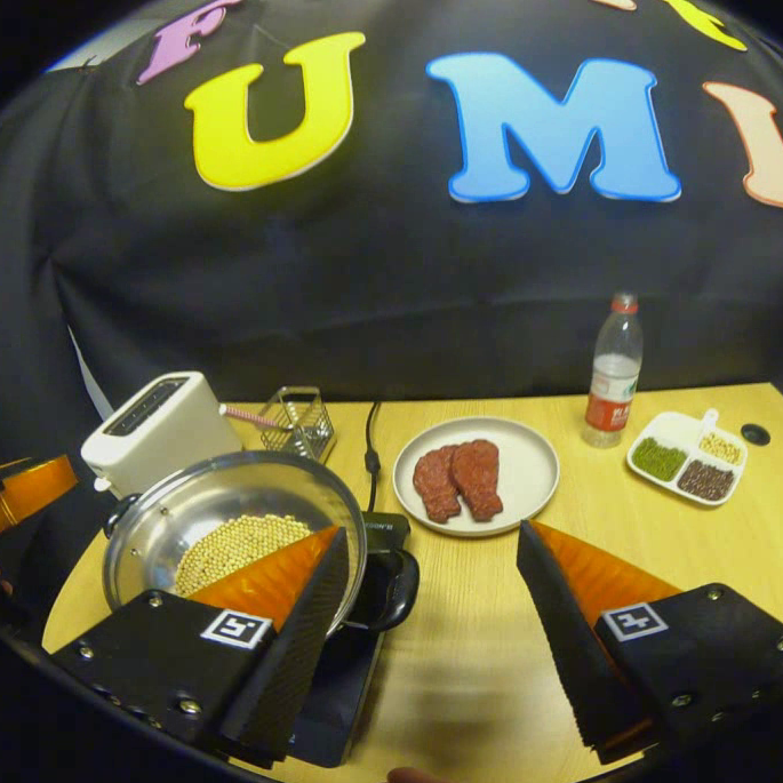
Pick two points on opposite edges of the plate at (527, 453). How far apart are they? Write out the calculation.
Actual size ~ 21.2 cm
Opposite edges: (393, 485), (558, 468)
Size in pixels = sqrt((558 - 393)**2 + (485 - 468)**2) = 166 px
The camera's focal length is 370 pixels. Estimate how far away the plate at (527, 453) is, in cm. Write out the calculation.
Distance from the camera = focal length * actual size / size in pixels = 370 * 21.2 / 166 = 47.3 cm
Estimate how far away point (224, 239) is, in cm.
51.8
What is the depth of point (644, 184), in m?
0.377
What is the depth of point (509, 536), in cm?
36.9
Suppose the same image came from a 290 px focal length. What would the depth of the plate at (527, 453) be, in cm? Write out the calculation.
Distance from the camera = focal length * actual size / size in pixels = 290 * 21.2 / 166 = 37.0 cm
